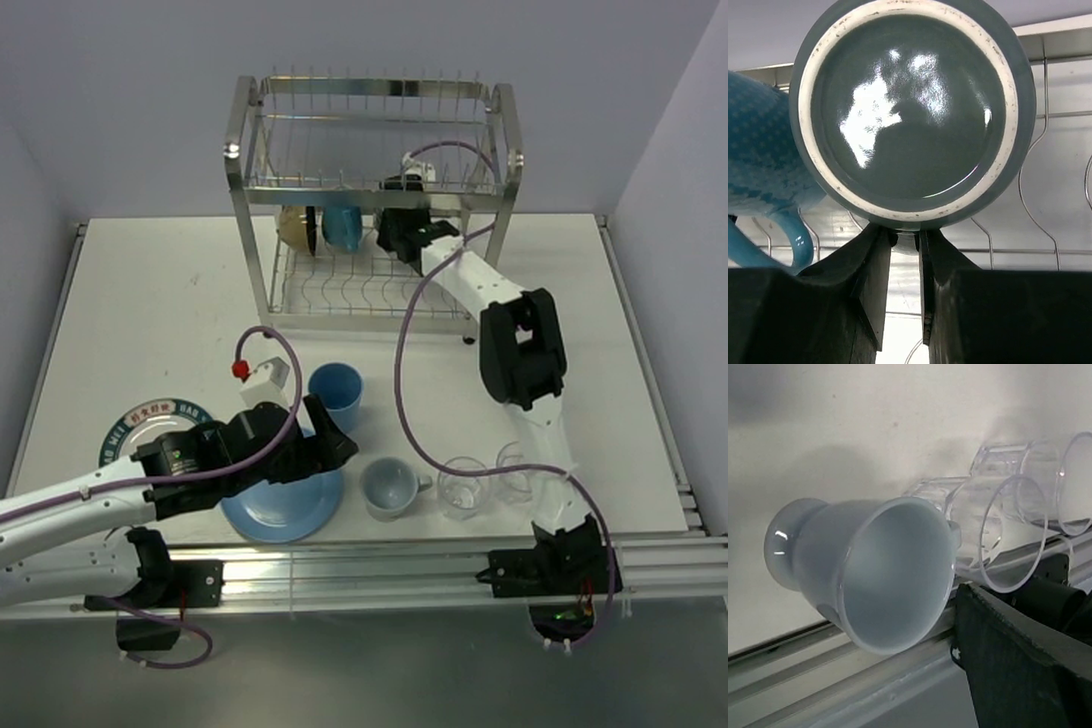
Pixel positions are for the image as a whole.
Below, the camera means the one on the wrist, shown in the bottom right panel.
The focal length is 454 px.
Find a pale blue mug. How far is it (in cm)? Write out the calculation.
Location: (873, 568)
Opposite edges: (774, 578), (954, 574)
Apparent span = sqrt((954 - 774)^2 + (578 - 574)^2) = 180 px
Actual span ≈ 11.9 cm
Distance = focal length * actual span / apparent span = 454 * 11.9 / 180 = 30.0 cm
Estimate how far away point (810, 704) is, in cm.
34.1
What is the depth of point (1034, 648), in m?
0.09
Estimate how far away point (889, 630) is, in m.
0.26
